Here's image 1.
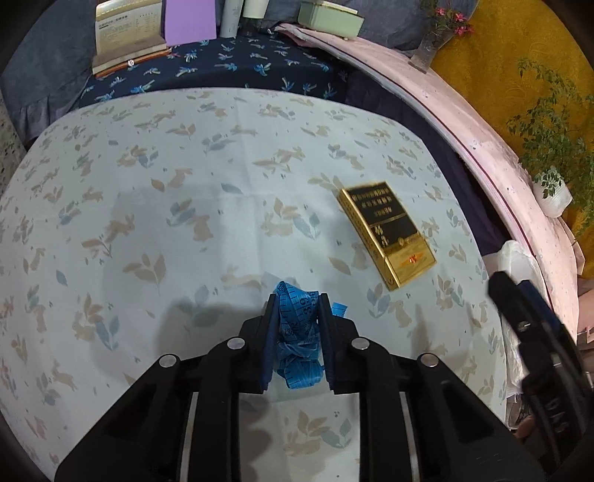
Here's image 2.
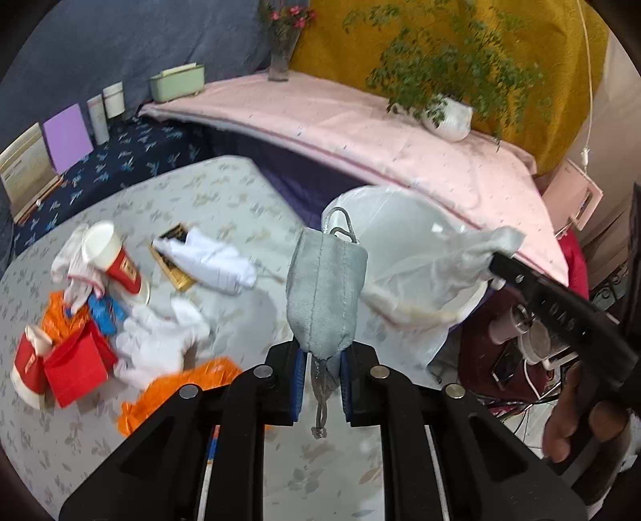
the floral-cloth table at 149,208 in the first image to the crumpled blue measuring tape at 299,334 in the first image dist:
14.3 centimeters
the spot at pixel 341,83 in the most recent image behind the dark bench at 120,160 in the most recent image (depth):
46.7 centimeters
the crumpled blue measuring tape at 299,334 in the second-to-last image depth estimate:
10.7 centimeters
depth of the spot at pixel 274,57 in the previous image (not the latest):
44.3 centimeters
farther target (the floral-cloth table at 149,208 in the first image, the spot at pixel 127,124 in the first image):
the spot at pixel 127,124 in the first image
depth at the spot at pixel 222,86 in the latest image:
74.2 centimeters
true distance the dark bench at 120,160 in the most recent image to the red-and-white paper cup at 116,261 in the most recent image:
53.2 centimeters
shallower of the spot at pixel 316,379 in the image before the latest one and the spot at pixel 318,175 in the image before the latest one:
the spot at pixel 316,379 in the image before the latest one
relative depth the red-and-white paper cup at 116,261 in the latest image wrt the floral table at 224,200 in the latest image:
-16.6 centimeters
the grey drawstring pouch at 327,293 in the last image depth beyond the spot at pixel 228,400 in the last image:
4.8 centimeters
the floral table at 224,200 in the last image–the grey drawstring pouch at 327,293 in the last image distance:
29.8 centimeters
